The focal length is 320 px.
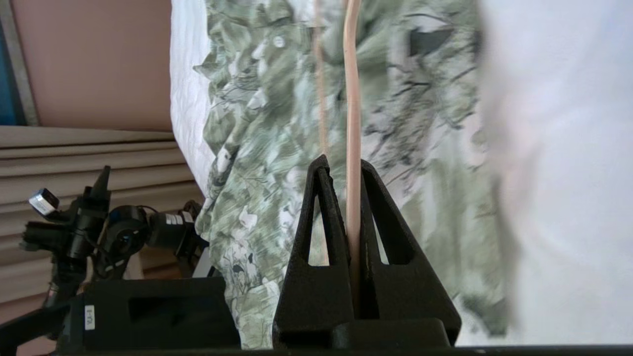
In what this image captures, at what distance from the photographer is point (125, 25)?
1.418 m

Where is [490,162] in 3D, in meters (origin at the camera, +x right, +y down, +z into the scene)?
(0.093, -0.009, 0.167)

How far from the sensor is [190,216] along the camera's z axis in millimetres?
811

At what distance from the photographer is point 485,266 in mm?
168

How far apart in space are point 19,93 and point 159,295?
145.2 centimetres

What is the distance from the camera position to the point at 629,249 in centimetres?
12.5

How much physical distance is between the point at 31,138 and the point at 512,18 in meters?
1.733

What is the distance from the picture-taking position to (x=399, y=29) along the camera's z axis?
17.8 cm

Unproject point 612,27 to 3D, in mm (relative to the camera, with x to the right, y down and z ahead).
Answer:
(115, -59, 121)

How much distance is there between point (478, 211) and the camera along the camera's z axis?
16.1cm

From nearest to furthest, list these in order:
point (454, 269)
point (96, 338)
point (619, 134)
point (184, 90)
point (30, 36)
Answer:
point (619, 134) < point (454, 269) < point (96, 338) < point (184, 90) < point (30, 36)

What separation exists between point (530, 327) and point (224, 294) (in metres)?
0.490

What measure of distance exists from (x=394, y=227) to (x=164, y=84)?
1802 millimetres

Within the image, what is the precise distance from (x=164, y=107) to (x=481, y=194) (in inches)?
71.25

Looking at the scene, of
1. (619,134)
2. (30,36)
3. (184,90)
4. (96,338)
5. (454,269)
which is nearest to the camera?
(619,134)

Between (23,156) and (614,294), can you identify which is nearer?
(614,294)

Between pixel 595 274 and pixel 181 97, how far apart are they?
3.022 feet

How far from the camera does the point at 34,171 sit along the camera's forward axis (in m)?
1.312

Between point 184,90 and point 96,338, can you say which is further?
point 184,90

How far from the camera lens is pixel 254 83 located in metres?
0.410

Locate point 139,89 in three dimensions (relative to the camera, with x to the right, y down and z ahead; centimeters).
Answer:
(-88.8, -45.1, 157.1)

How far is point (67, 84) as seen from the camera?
1.422 metres
